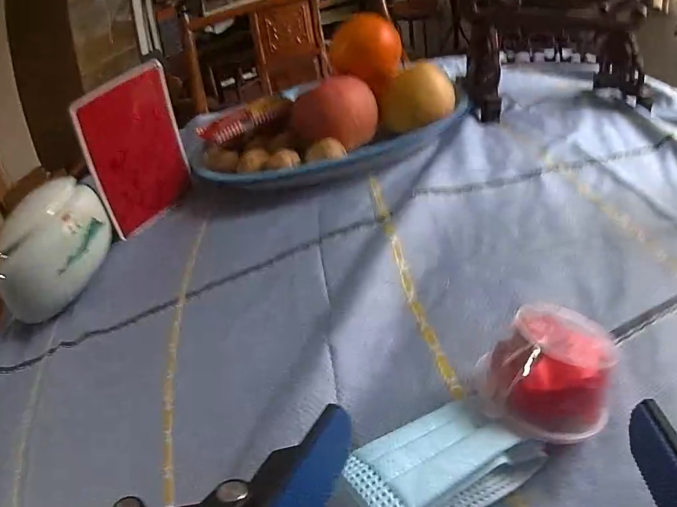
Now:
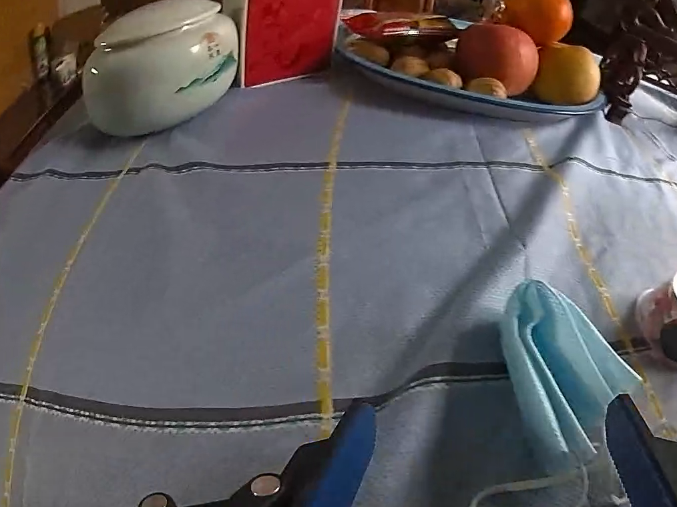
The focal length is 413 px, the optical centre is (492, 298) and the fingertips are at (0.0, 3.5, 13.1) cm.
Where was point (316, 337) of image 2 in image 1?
[164, 478]
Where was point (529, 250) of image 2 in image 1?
[337, 338]
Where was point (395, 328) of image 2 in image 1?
[221, 456]
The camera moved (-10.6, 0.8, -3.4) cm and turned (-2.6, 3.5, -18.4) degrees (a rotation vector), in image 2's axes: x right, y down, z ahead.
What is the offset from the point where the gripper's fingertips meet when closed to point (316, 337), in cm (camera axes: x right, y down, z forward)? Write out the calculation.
In image 1: (164, 478)
Lens distortion: too large to triangulate
Depth by eye ≈ 16.0 cm
Right of the camera ≈ -7.3 cm
Down from the camera ≈ 1.6 cm
From the fingertips = (right, down, depth) - fingertips = (-7.3, 1.6, 16.0) - (0.0, 3.5, 13.1) = (-7.3, -1.9, 2.9) cm
Would the fingertips close on that exact spot? no
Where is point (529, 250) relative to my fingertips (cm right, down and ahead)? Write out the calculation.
In image 1: (337, 338)
Lens distortion: small
Corrected for the turn = (337, 338) rotated by (2.6, -3.5, 18.4) degrees = (306, 264)
Disparity in x = 306 - 529 = -223 px
Pixels from centre = 306 - 492 = -186 px
Depth = (focal length * move right - pixels from centre * move ahead) / disparity = (413 * (-10.6) - (-186) * (-3.4)) / (-223) = (-4377.8 - 632.4) / (-223) = -5010.2 / (-223) = 22.5 cm
Right of the camera = (x - centre x) * depth / focal length = (529 - 492) * 22.5 / 413 = 2.0 cm
Down from the camera = (y - centre y) * depth / focal length = (250 - 298) * 22.5 / 413 = -2.6 cm
From the fingertips = (right, down, depth) - fingertips = (2.0, -2.6, 22.5) - (0.0, 3.5, 13.1) = (2.0, -6.1, 9.4) cm
Would the fingertips close on that exact spot? no
